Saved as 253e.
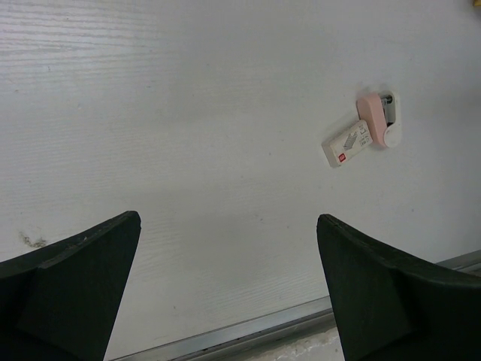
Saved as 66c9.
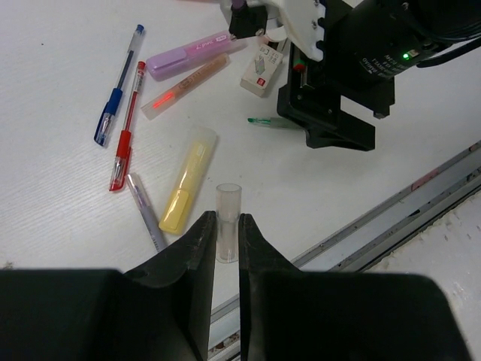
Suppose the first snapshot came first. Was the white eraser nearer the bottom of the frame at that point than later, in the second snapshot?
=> yes
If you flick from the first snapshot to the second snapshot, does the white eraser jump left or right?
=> left
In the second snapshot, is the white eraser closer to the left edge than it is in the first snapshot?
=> yes
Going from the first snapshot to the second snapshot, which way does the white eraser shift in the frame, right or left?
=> left
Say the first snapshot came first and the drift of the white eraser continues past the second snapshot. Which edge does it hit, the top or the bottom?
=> the top
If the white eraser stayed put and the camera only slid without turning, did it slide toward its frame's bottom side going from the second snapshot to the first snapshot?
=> no
